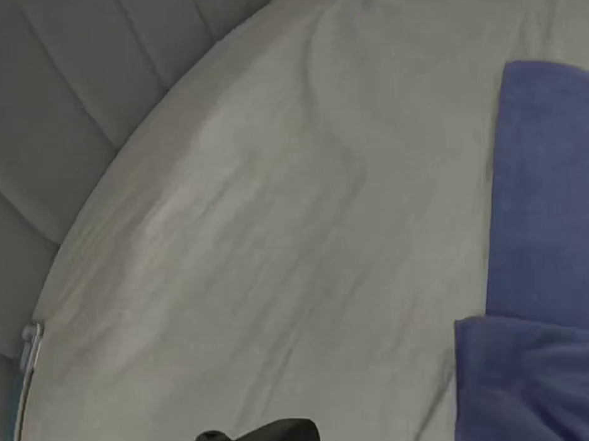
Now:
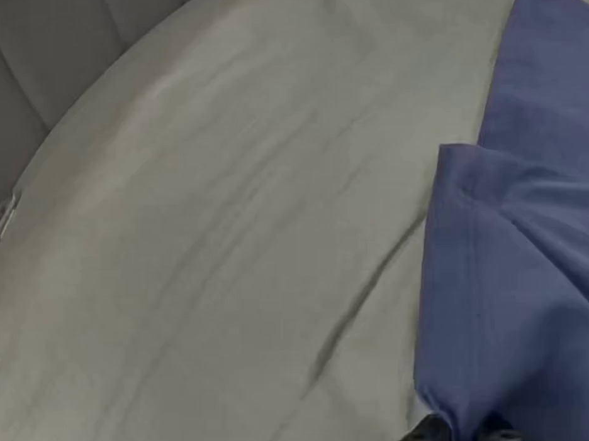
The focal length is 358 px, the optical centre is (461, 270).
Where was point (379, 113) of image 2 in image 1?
[383, 264]
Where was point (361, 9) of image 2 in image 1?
[344, 109]
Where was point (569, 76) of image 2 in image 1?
[566, 180]
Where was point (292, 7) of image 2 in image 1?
[275, 109]
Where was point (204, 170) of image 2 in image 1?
[229, 334]
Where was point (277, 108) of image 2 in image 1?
[283, 259]
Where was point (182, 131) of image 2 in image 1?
[195, 281]
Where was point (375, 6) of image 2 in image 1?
[359, 104]
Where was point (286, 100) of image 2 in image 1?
[289, 249]
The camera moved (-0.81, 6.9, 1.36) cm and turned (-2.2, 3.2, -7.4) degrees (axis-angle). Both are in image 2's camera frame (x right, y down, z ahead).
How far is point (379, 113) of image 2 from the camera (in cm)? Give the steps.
In image 1: (383, 264)
Lens distortion: too large to triangulate
Depth by eye: about 18.0 cm
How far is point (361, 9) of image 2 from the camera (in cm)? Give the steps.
In image 1: (344, 109)
Lens distortion: too large to triangulate
Depth by eye: about 25.3 cm
